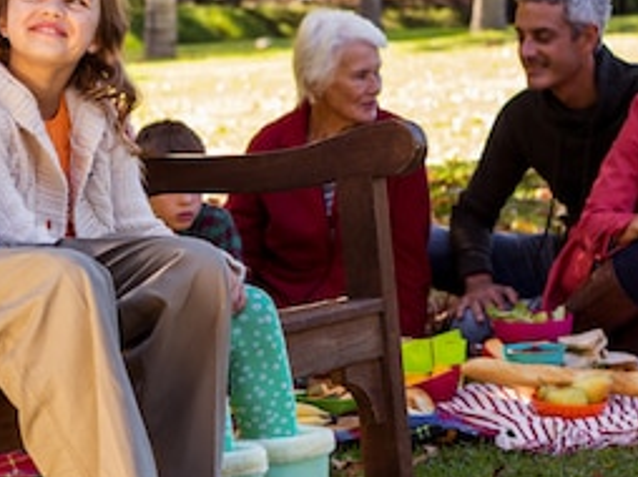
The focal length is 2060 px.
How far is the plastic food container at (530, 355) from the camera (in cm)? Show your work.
Endpoints: (503, 351), (565, 354)
Actual span: about 18.8 cm
Span in the image = sqrt((565 - 503)^2 + (354 - 351)^2) = 62 px
Distance = focal length * actual span / span in the image = 2060 * 18.8 / 62 = 624.6 cm
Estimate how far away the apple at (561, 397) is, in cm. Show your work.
Endpoints: (534, 394), (588, 397)
Actual span: about 14.9 cm
Span in the image = sqrt((588 - 534)^2 + (397 - 394)^2) = 54 px
Distance = focal length * actual span / span in the image = 2060 * 14.9 / 54 = 568.4 cm
